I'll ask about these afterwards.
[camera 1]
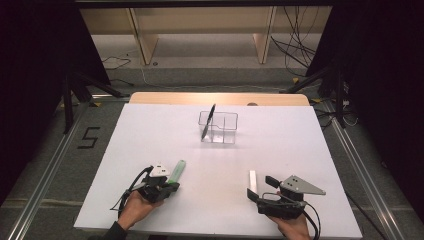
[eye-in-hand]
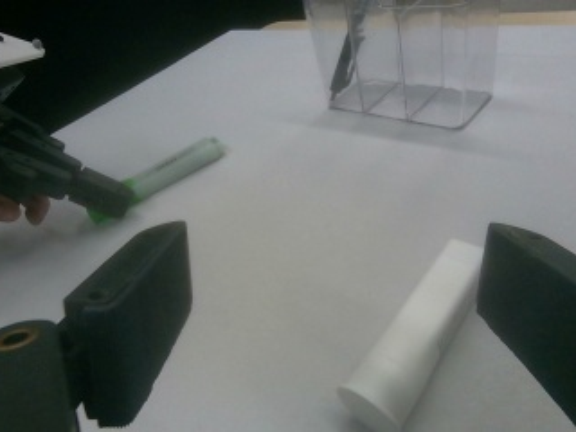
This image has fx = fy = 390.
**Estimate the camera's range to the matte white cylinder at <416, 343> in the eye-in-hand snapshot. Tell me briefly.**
Close to 5.8 inches.

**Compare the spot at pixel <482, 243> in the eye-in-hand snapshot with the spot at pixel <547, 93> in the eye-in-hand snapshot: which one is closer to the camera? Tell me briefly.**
The spot at pixel <482, 243> in the eye-in-hand snapshot sits closer.

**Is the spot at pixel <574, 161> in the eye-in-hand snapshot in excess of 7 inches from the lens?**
yes

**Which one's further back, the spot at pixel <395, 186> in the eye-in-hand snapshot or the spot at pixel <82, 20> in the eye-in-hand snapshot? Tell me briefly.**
The more distant is the spot at pixel <82, 20> in the eye-in-hand snapshot.

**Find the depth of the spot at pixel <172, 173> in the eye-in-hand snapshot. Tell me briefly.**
Around 12.8 inches.

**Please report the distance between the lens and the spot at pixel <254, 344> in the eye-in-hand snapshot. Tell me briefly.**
It's 7.6 inches away.

